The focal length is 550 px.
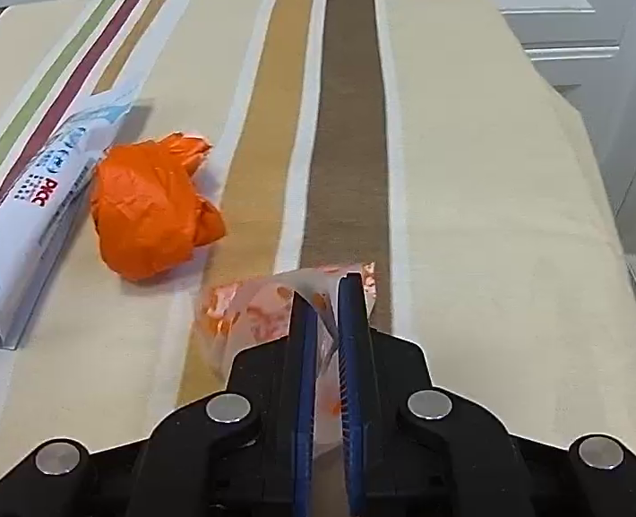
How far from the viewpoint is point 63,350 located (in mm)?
165

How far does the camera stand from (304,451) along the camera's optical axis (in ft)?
0.263

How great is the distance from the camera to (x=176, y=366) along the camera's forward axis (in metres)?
0.161

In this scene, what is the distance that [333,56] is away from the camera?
26.4 centimetres

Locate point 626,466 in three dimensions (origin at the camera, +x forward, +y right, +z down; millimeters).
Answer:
(67, 44, 32)

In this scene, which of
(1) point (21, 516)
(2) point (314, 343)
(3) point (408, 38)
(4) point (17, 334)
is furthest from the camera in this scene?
(3) point (408, 38)

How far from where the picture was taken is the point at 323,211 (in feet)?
0.645

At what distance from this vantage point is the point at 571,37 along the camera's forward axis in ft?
1.759

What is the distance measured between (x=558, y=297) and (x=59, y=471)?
0.492ft

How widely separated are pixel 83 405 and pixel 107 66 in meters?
0.198

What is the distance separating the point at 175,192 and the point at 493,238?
0.106 meters

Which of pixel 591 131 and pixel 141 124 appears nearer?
pixel 141 124

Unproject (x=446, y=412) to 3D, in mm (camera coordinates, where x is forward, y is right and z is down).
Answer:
(81, 19, 24)

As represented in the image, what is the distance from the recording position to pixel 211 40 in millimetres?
284

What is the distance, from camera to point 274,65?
0.262m

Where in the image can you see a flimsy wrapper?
(254, 308)

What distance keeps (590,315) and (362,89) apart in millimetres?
144

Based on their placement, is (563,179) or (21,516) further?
(563,179)
